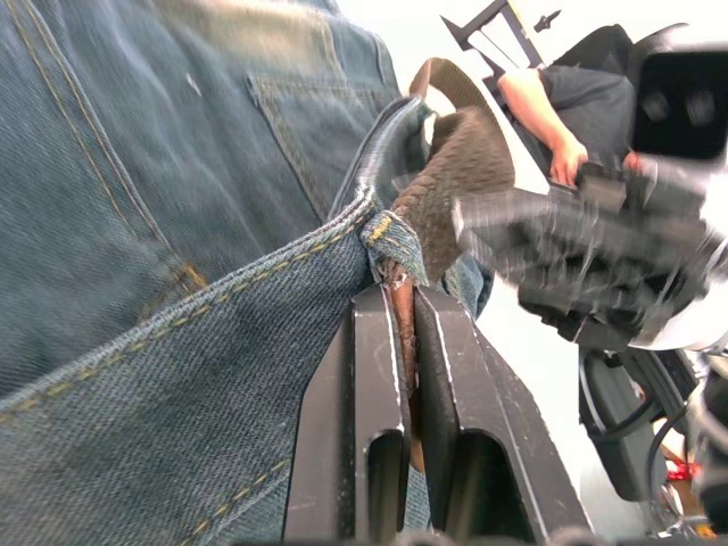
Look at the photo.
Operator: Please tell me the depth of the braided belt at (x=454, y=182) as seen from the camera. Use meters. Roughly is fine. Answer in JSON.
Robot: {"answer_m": 0.12}
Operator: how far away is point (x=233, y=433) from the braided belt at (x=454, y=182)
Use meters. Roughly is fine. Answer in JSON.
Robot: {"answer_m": 0.08}
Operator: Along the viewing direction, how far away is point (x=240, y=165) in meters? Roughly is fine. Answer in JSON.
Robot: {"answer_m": 0.16}
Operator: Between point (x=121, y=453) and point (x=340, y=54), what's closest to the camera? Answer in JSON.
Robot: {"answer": "point (x=121, y=453)"}
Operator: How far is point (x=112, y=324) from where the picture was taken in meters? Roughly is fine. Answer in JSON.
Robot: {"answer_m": 0.11}
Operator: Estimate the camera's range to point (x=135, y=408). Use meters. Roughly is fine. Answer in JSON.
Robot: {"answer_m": 0.08}
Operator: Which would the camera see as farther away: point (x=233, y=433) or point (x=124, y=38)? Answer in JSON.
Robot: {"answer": "point (x=124, y=38)"}
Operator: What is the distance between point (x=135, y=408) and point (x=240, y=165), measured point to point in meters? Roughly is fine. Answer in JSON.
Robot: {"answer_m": 0.10}
